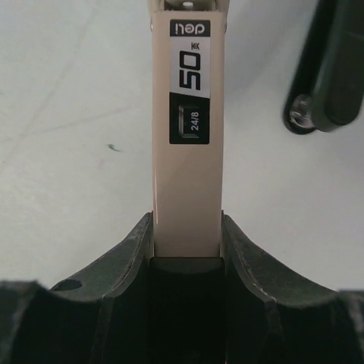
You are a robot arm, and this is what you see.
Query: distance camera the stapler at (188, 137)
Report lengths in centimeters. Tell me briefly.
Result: From where the picture was taken, the stapler at (188, 137) is about 10.7 centimeters away.
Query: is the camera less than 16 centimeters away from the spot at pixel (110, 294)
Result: yep
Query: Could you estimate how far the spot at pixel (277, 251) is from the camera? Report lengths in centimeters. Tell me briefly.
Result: Relative to the camera, the spot at pixel (277, 251) sits at a depth of 31.8 centimeters.
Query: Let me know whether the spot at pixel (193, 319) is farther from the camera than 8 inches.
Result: nope
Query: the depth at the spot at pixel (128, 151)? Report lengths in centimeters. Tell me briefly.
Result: From the lens, the spot at pixel (128, 151) is about 29.1 centimeters away.
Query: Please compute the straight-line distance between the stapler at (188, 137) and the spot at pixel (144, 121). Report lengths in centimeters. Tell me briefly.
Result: The straight-line distance between the stapler at (188, 137) and the spot at pixel (144, 121) is 18.6 centimeters.
